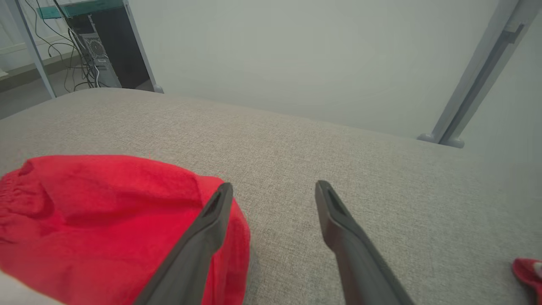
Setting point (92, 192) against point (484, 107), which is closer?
point (92, 192)

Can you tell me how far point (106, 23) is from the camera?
40.28 inches

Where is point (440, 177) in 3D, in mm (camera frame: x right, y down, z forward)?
(196, 9, 237)

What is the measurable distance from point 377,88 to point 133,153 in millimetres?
542

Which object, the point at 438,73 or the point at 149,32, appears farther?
the point at 149,32

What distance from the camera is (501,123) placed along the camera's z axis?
0.47 m

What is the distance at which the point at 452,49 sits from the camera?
16.52 inches

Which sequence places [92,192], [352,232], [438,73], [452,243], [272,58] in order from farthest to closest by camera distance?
[272,58], [438,73], [452,243], [92,192], [352,232]

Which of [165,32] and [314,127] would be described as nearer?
[314,127]

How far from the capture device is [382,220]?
18.8 cm

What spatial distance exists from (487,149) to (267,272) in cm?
67.8

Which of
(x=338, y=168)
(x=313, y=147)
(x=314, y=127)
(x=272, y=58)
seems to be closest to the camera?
(x=338, y=168)

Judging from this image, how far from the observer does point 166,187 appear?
128 millimetres

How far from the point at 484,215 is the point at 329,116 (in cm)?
46.1

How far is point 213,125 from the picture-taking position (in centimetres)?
31.6

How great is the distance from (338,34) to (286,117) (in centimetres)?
29.0

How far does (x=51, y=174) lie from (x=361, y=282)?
194mm

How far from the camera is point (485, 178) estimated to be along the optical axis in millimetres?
239

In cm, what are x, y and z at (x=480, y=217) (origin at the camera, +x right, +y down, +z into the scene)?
(20.3, 4.6, 19.4)

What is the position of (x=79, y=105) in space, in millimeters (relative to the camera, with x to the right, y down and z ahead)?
(-364, -121, 386)

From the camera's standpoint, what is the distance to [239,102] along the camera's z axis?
689 mm

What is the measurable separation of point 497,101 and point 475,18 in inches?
7.59

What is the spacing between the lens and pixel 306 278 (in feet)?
0.49
